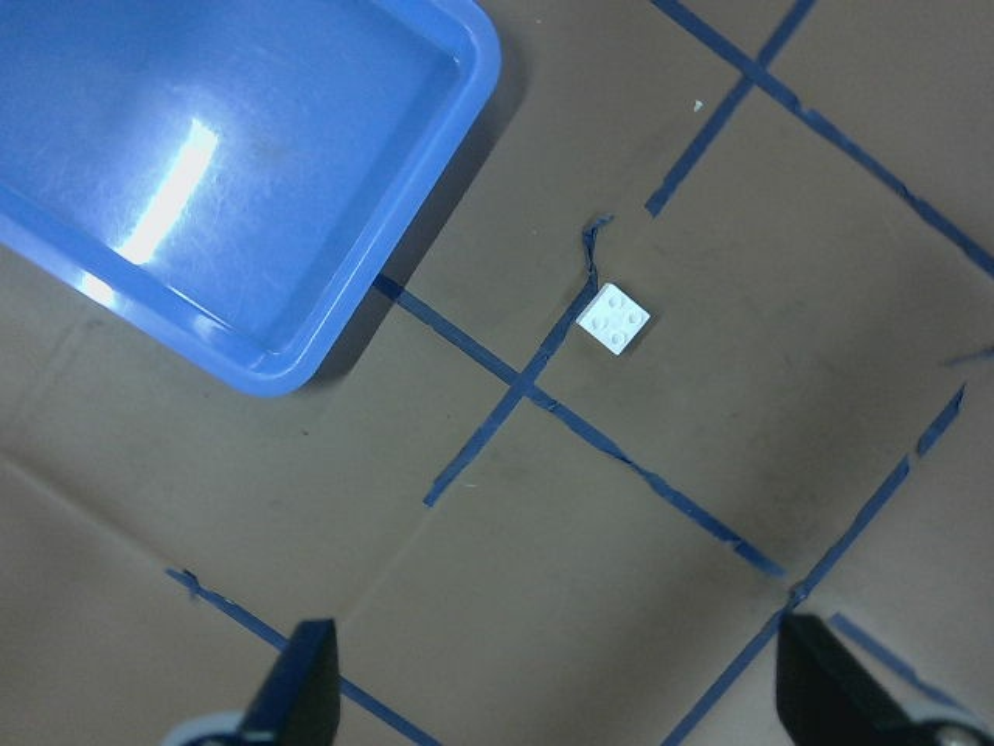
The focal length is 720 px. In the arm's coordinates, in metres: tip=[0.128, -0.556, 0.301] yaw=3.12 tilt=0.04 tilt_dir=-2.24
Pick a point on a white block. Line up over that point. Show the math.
White block: at (612, 317)
Where the gripper would land: (509, 424)
Gap right in the image ≈ 0.064 m
Gap up in the image ≈ 0.068 m
Image right, in the arm's axes = (cos(yaw), sin(yaw)) = (cos(3.12), sin(3.12)) = (-1.000, 0.022)
Image up, in the arm's axes = (-sin(yaw), cos(yaw)) = (-0.022, -1.000)
Move = gap right × image right + gap up × image up = 0.064 × (-1.000, 0.022) + 0.068 × (-0.022, -1.000) = (-0.065, -0.067) m
Goal = tip + move = (0.128, -0.556) + (-0.065, -0.067) = (0.063, -0.623) m
Distance to move = √((-0.065)² + (-0.067)²) = 0.093 m
Lined up to begin with (within 0.02 m)? 0.093 ≥ 0.02, so no
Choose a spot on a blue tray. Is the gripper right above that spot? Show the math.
Blue tray: at (219, 163)
Where the gripper would land: (509, 424)
Gap right in the image ≈ -0.175 m
Gap up in the image ≈ 0.167 m
Image right, in the arm's axes = (cos(yaw), sin(yaw)) = (cos(3.12), sin(3.12)) = (-1.000, 0.022)
Image up, in the arm's axes = (-sin(yaw), cos(yaw)) = (-0.022, -1.000)
Move = gap right × image right + gap up × image up = -0.175 × (-1.000, 0.022) + 0.167 × (-0.022, -1.000) = (0.171, -0.171) m
Goal = tip + move = (0.128, -0.556) + (0.171, -0.171) = (0.299, -0.727) m
Distance to move = √(0.171² + (-0.171)²) = 0.242 m
Lined up (within 0.02 m)? 0.242 ≥ 0.02, so no
